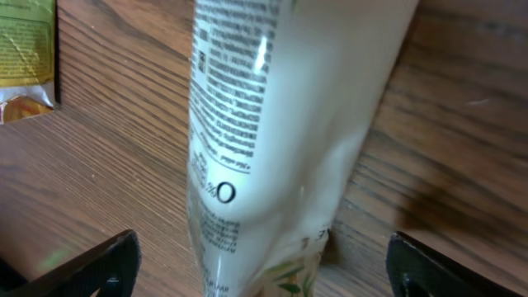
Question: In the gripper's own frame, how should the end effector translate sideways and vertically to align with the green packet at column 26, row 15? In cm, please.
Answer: It's 11.5 centimetres left and 7.6 centimetres up in the gripper's frame.

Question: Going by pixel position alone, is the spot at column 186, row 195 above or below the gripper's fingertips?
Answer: The spot at column 186, row 195 appears above the gripper's fingertips in the camera image.

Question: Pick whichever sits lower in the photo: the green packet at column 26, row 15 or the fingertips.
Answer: In the photo, the fingertips appear lower than the green packet at column 26, row 15.

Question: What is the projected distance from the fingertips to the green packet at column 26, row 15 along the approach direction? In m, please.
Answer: About 0.072 metres along the axis.

